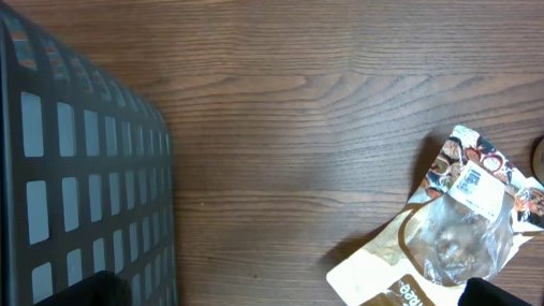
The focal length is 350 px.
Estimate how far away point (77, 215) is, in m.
0.164
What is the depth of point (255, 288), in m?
0.384
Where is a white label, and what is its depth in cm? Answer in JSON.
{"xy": [476, 190], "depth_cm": 32.0}
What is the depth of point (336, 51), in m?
0.368
